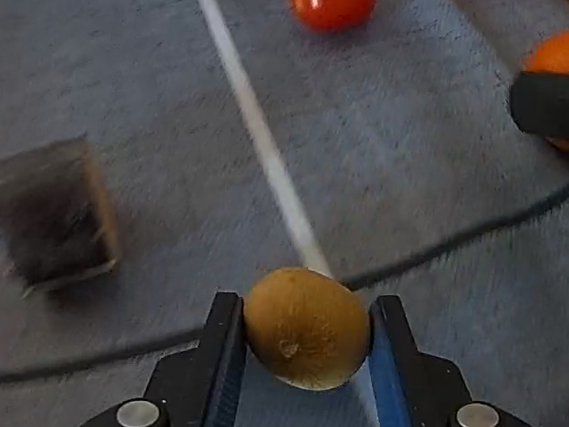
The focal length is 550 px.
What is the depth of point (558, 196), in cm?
15.9
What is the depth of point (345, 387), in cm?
12.3
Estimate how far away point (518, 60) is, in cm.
19.9
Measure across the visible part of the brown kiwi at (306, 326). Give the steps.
Physical size ≈ 2.6 cm
Endpoints: (306, 267), (306, 389)
Size in pixels = 389 - 267 = 122 px
